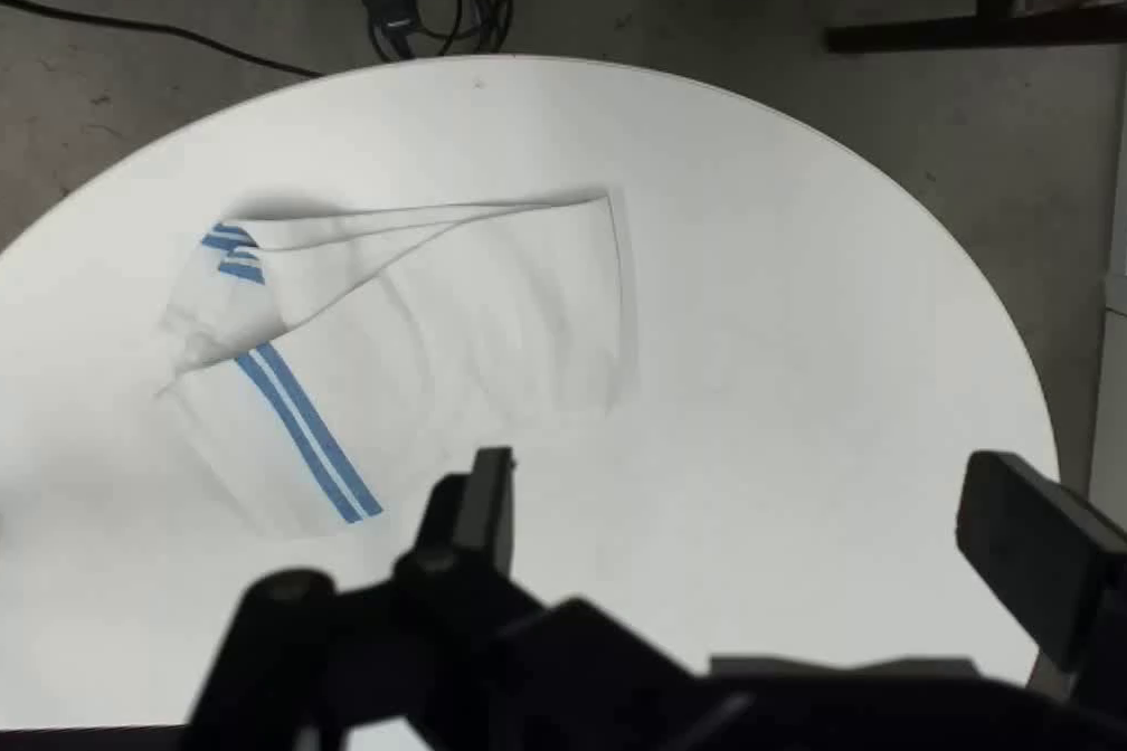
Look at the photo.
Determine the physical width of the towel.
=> 186 mm.
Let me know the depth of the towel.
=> 505 mm.
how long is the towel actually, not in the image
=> 277 mm.
